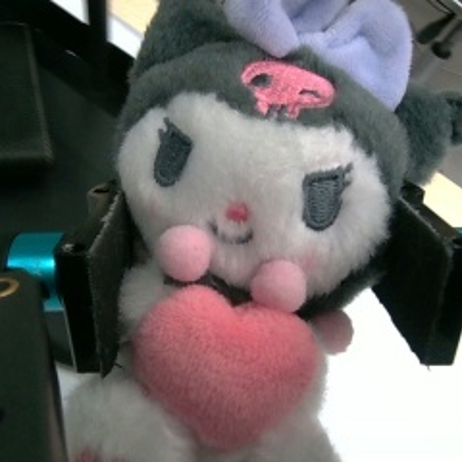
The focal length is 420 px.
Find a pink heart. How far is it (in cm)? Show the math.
Pixel: (228, 360)
Edges: (162, 300), (288, 413)
Apparent size = sqrt((288 - 162)^2 + (413 - 300)^2) = 169 px
True size ≈ 3.2 cm
Depth = focal length * true size / apparent size = 420 * 3.2 / 169 = 8.0 cm
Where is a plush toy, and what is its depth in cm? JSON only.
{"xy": [278, 133], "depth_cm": 8.2}
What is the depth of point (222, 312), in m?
0.082
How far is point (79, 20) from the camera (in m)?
0.236
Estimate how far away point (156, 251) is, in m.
0.089
